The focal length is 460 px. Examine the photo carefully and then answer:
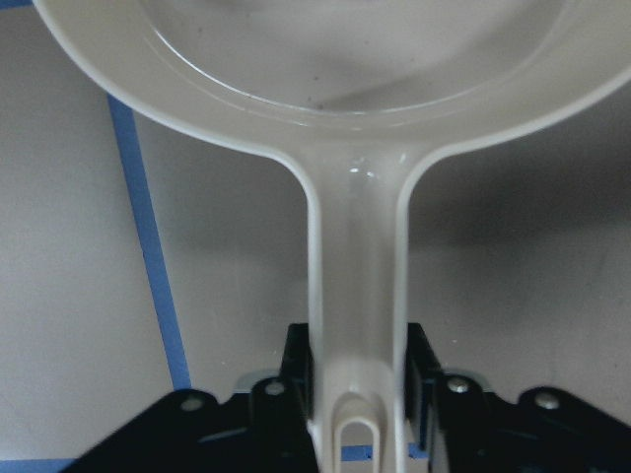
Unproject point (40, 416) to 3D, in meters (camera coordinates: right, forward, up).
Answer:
(-0.152, 0.247, -0.098)

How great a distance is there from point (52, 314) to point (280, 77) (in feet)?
0.530

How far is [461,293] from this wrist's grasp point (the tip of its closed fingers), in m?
0.082

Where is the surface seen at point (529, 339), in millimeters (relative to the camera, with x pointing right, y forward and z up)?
(101, 226, -51)

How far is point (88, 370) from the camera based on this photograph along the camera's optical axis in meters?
0.237

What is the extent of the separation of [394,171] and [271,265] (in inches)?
3.65

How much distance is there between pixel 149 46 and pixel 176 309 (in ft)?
0.393

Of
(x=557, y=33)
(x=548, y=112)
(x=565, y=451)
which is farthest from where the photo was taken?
(x=557, y=33)

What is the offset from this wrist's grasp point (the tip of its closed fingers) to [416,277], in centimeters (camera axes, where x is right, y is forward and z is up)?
(3.2, 5.8, 1.9)

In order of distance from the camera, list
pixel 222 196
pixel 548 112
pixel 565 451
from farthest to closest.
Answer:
1. pixel 222 196
2. pixel 548 112
3. pixel 565 451

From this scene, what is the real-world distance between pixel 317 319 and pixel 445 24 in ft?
0.418

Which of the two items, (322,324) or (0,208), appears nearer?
(322,324)

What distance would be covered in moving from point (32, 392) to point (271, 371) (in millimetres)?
192

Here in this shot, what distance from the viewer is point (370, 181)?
147 millimetres

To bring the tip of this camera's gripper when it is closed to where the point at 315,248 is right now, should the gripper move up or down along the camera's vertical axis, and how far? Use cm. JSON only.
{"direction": "up", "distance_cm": 3.4}

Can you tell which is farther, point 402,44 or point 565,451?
point 402,44

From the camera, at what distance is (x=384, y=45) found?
18.6 cm

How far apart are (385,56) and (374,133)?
1.39 inches

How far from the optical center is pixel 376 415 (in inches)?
5.93

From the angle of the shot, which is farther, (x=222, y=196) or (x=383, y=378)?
(x=222, y=196)

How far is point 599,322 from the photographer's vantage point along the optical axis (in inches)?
8.74

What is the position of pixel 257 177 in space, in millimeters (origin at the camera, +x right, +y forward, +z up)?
(-29, 205, 25)

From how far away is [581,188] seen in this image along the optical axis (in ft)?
0.667

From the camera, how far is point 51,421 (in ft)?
0.811

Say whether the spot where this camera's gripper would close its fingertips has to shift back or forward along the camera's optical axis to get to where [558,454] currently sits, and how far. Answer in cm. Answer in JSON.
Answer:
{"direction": "back", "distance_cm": 6.1}

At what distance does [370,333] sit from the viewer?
0.152 m

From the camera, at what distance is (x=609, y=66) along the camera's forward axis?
143 millimetres
